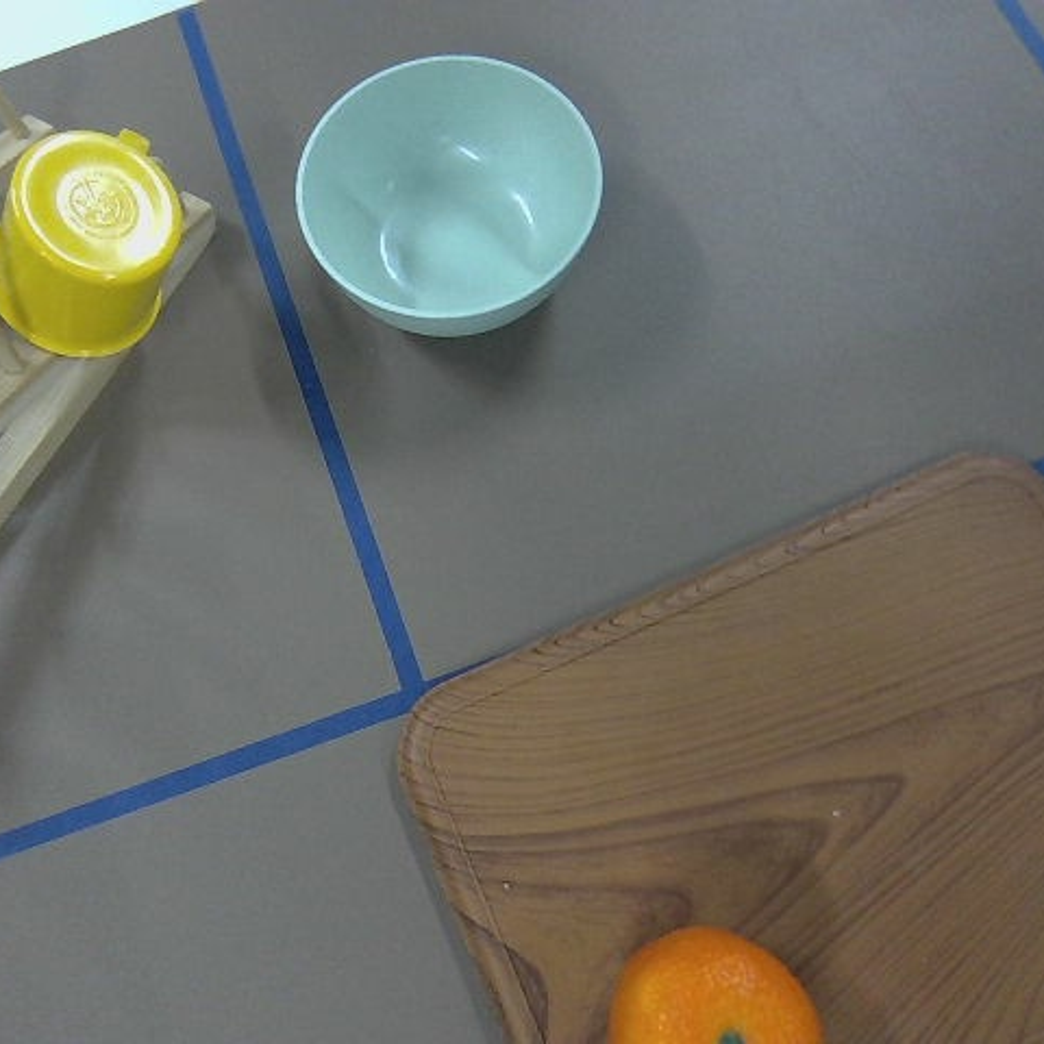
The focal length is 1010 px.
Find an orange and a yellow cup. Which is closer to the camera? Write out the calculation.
Orange: at (712, 992), depth ≈ 33.3 cm
Yellow cup: at (88, 240), depth ≈ 38.6 cm
Compare the depths: 33.3 < 38.6
Closer: orange
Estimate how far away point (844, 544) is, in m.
0.43
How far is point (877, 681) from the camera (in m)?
0.41
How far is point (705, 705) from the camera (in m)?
0.41
